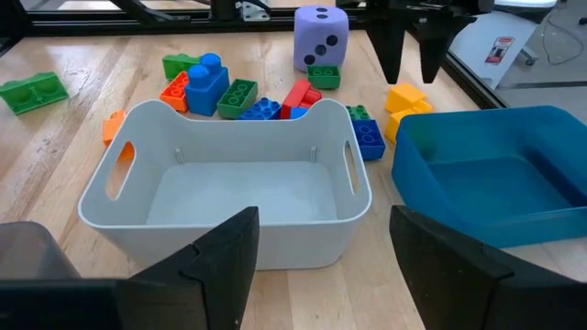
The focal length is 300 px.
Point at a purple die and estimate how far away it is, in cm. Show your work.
Pixel: (321, 26)
Edge pixels: (294, 38), (347, 38)
Span in pixels = 347 - 294 = 53 px
True span: about 7.7 cm
Distance from the camera = focal length * true span / span in pixels = 300 * 7.7 / 53 = 43.6 cm
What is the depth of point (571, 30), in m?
2.83
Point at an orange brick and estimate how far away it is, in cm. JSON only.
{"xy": [171, 96], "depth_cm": 38.2}
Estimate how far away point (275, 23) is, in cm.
57.0
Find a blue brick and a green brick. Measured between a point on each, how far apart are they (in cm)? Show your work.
Blue brick: at (206, 87), depth: about 36.8 cm
Green brick: at (27, 94), depth: about 37.5 cm
Difference in the image plane: about 23.2 cm
Depth difference = 37.5 - 36.8 = 0.7 cm
Straight-line distance = sqrt(difference in the image plane^2 + depth difference^2) = sqrt(23.2^2 + 0.7^2) = 23.2 cm
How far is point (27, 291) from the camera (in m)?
0.03
